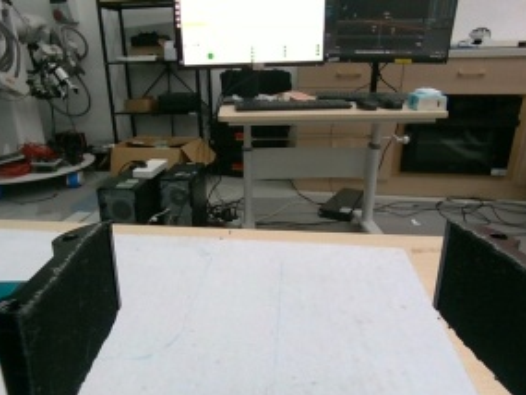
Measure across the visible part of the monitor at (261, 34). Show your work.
Actual span ~ 60.9 cm
Edges: (176, 34), (323, 34)
Span in pixels = 323 - 176 = 147 px
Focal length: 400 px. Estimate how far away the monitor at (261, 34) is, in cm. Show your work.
Depth = focal length * actual span / span in pixels = 400 * 60.9 / 147 = 165.7 cm
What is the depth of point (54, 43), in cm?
303.0
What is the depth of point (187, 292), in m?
0.36
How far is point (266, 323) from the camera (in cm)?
31.3
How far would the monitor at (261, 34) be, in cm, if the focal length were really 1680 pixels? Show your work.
Depth = focal length * actual span / span in pixels = 1680 * 60.9 / 147 = 696.0 cm
